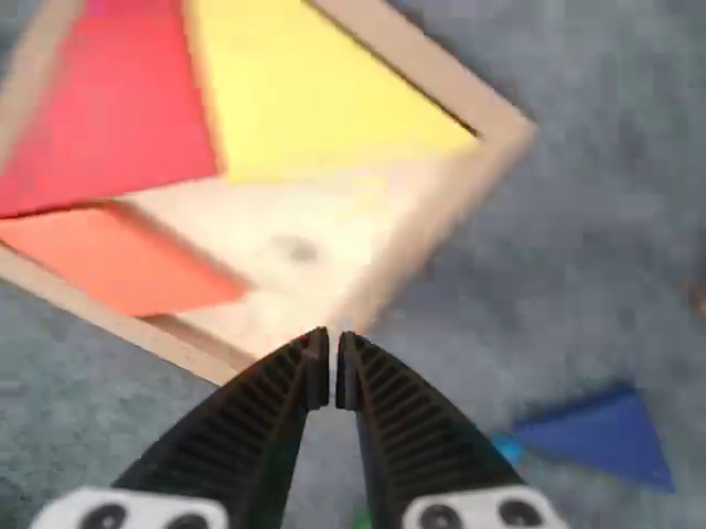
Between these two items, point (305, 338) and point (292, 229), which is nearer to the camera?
point (305, 338)

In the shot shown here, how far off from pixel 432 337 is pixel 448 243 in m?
0.035

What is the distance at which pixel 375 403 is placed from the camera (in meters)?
0.101

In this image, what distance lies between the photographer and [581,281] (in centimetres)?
16.5

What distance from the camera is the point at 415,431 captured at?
9.2cm

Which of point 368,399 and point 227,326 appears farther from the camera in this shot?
point 227,326

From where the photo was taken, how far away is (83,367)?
0.173 meters

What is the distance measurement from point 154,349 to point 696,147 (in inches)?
7.02

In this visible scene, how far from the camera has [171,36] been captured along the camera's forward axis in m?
0.125

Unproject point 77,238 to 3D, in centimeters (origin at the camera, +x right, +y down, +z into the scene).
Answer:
(-7.8, -0.6, 14.6)

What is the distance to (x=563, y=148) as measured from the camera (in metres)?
0.148

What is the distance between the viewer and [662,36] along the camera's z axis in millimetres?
137

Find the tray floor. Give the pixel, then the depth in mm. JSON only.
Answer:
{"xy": [297, 248], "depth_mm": 155}

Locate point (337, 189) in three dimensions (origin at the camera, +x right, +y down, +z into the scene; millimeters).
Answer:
(-3, -21, 148)

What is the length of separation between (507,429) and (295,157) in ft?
0.416

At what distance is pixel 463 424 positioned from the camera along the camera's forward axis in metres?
0.093

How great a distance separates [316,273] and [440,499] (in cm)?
9.3

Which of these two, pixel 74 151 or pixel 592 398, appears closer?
pixel 74 151
